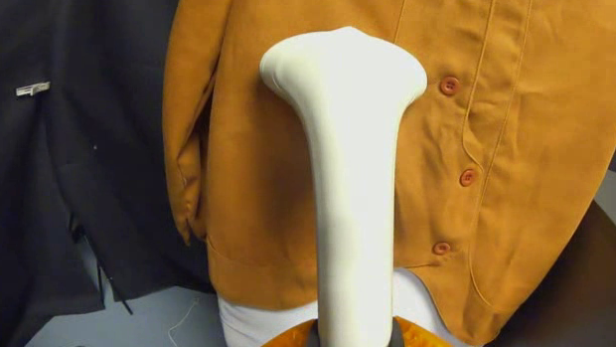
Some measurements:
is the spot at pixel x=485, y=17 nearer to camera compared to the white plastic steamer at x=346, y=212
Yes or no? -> No.
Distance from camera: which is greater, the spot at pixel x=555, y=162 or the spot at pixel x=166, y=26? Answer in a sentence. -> Of the pair the spot at pixel x=555, y=162 and the spot at pixel x=166, y=26, the one farther out is the spot at pixel x=166, y=26.
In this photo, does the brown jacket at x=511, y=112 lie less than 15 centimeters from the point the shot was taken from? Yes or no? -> No.
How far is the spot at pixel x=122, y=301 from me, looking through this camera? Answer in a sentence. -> The distance between the camera and the spot at pixel x=122, y=301 comes out to 110.9 centimeters.
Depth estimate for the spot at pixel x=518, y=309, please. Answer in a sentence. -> The camera sees the spot at pixel x=518, y=309 at a depth of 28.3 centimeters.
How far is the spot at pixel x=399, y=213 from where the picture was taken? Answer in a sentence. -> The spot at pixel x=399, y=213 has a depth from the camera of 26.5 centimeters.
